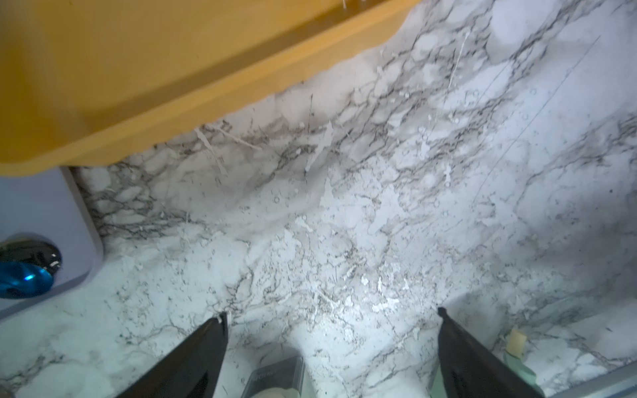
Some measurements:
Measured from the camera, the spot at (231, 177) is 207 millimeters away.
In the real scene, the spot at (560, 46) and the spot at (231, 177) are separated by 320 millimeters, point to point.
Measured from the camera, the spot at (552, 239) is 214 millimeters away.
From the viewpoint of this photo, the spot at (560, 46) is 200 millimeters away.
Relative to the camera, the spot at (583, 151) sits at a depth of 208 millimeters.
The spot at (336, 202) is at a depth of 210 millimeters.
